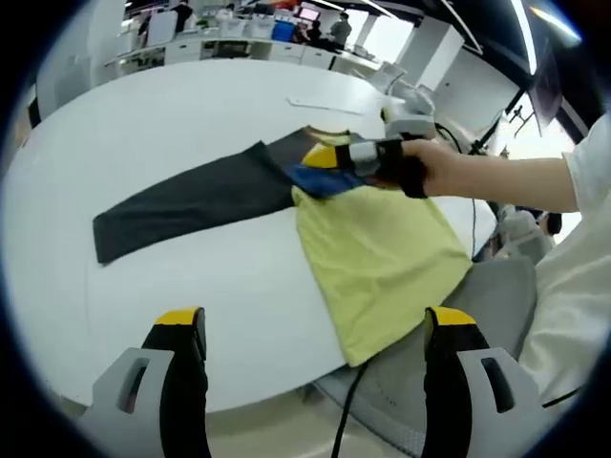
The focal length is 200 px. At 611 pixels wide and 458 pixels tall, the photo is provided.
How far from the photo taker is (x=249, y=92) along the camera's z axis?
487 mm

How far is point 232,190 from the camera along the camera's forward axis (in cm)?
27.9

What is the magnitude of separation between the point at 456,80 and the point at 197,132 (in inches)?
215.91

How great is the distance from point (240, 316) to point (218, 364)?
0.06 meters

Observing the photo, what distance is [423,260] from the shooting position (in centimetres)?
31.7

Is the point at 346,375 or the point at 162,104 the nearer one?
the point at 346,375

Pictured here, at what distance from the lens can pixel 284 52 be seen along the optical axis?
165.7 cm

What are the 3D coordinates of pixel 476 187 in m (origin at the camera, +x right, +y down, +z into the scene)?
(0.207, -0.047, 0.192)

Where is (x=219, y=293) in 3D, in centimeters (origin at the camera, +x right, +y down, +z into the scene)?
(-10.5, 7.7, 19.8)

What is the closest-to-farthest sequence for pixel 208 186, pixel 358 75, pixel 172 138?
pixel 208 186, pixel 172 138, pixel 358 75

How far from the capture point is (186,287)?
0.19m

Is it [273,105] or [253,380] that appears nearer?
[253,380]

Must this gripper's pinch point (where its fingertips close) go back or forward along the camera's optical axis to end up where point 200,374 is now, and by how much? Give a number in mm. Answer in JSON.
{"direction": "back", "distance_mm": 63}

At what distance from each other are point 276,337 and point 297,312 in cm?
3.8

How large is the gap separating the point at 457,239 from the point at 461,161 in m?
0.28

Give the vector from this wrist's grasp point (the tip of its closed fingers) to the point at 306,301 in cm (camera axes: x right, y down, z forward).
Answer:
(-0.5, 4.1, 10.1)

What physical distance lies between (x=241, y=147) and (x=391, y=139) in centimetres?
25.9

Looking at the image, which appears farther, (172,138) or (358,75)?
(358,75)

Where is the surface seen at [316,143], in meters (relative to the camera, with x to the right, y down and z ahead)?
(0.006, -0.171, 0.407)

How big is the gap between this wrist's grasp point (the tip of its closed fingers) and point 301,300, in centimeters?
10.8

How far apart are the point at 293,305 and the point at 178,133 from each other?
1.265ft

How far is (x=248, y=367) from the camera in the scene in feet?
0.53

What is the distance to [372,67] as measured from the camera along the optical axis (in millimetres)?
2289

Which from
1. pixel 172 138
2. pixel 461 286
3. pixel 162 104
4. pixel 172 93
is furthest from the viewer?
pixel 172 93

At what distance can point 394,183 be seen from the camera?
0.27 metres

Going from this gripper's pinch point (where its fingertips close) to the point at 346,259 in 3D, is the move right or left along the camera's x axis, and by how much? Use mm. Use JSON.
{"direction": "right", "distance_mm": 46}

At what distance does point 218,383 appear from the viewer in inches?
5.55
